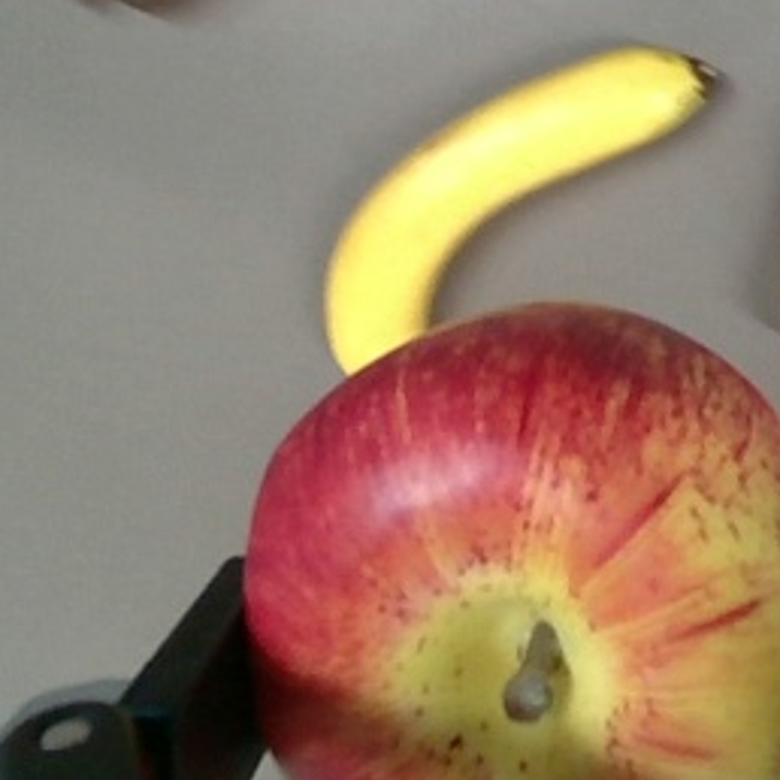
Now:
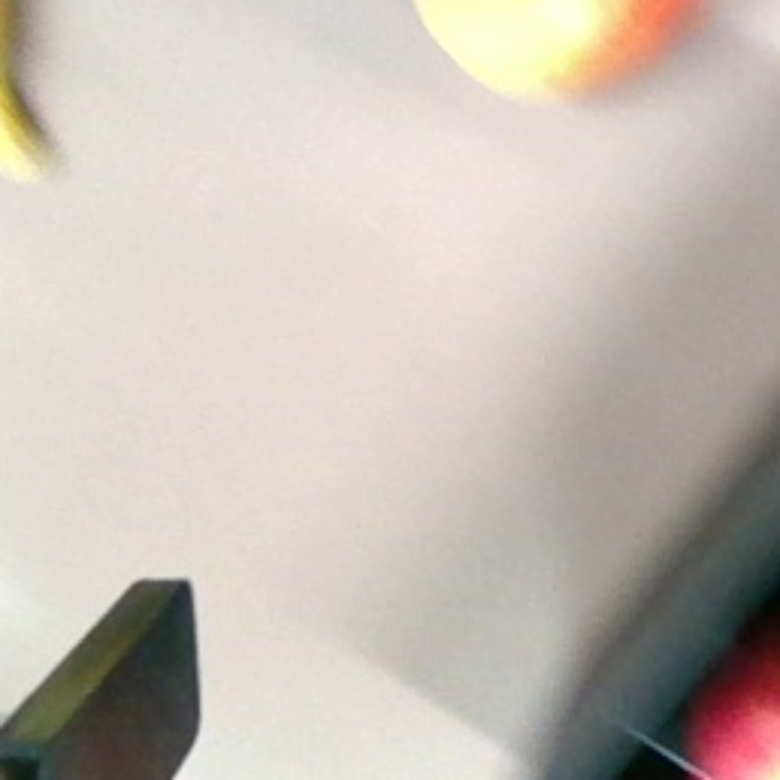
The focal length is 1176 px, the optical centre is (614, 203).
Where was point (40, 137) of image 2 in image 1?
hidden
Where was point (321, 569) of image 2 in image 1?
hidden
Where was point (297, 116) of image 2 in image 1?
hidden
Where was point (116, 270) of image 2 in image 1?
hidden
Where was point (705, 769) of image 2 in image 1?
out of view
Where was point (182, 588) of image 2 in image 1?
on the gripper
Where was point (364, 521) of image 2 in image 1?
hidden
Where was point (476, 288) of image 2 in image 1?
out of view
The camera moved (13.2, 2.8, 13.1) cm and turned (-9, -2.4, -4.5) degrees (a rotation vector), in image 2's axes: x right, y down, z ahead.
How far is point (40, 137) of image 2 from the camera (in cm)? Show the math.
Same point in image 1: hidden, so can't triangulate
Depth by eye ≈ 37.2 cm
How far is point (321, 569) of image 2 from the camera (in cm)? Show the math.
Same point in image 1: hidden, so can't triangulate
Depth by eye ≈ 40.0 cm
